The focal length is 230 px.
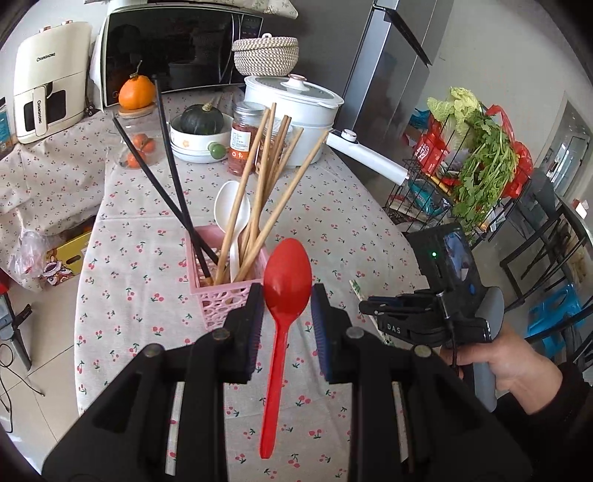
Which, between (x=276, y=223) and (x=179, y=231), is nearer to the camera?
(x=179, y=231)

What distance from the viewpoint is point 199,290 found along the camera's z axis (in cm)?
17.0

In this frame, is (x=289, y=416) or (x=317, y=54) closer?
(x=289, y=416)

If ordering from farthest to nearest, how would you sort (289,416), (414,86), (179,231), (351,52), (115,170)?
1. (414,86)
2. (351,52)
3. (115,170)
4. (179,231)
5. (289,416)

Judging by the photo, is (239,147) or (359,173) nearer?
(239,147)

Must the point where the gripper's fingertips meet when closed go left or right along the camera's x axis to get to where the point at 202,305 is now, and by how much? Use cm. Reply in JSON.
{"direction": "left", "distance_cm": 7.8}

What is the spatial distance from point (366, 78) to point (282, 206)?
60.0 cm

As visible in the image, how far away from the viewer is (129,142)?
0.145 meters

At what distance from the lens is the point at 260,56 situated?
40.6 cm

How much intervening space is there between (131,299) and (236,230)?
17.3cm

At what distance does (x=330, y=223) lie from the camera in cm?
42.3

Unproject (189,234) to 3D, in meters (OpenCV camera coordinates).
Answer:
(-0.092, 0.001, 0.204)

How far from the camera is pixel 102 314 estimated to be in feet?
0.671

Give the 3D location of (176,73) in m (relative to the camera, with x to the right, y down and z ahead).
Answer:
(-0.286, -0.415, 0.432)

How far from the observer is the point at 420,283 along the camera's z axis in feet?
1.172

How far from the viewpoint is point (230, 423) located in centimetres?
16.9

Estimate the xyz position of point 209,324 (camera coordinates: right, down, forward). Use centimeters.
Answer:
(-8.7, 10.4, 23.3)

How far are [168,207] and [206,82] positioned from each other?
424 millimetres

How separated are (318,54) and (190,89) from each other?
1.407ft

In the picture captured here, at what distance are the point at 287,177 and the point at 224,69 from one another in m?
0.399

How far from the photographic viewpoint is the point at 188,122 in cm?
40.4

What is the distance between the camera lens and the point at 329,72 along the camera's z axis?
59.6 cm

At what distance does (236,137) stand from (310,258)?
0.848 feet

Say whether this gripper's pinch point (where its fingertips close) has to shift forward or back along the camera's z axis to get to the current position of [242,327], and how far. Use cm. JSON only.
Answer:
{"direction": "back", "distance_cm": 5.0}

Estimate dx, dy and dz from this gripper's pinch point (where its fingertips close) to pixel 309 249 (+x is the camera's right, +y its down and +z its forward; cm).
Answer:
(3.7, -0.9, 23.6)

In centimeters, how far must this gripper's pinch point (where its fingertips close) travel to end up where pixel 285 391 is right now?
16.0

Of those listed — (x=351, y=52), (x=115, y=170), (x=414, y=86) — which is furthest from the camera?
(x=414, y=86)
